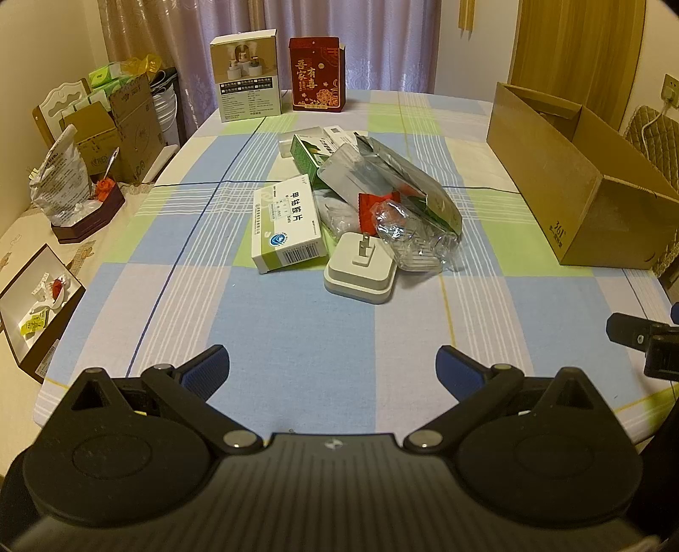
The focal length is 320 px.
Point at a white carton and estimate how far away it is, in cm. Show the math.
Position in the image: (286, 229)
Edges: (252, 232), (317, 215)
Apparent size = √((317 - 252)² + (232 - 215)²) = 67 px
Real size ≈ 7.0 cm
Depth = focal length · real size / apparent size = 320 · 7.0 / 67 = 33.4 cm
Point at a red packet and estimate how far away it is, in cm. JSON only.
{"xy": [317, 58], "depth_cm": 52.2}
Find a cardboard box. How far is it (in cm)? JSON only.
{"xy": [599, 202], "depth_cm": 24.1}
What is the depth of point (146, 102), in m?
1.067
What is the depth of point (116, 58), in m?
1.199
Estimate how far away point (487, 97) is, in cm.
81.4
